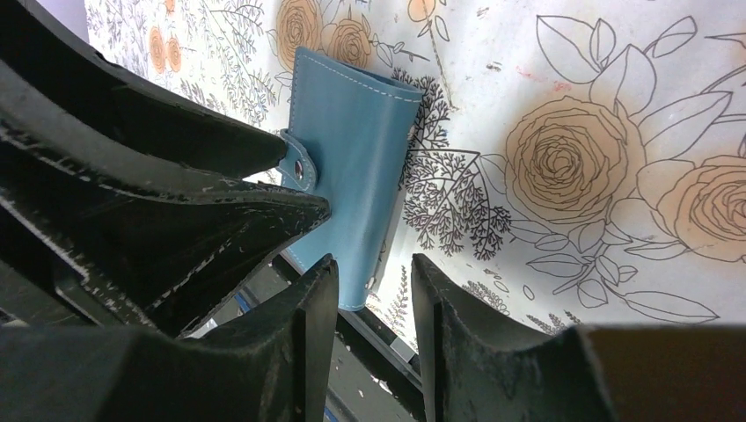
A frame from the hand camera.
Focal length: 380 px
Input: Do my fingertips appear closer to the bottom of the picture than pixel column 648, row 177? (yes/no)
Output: yes
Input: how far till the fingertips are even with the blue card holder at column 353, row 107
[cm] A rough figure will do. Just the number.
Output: 5
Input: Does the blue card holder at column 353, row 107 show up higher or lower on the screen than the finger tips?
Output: higher
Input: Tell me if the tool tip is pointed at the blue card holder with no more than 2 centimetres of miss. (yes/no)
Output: no
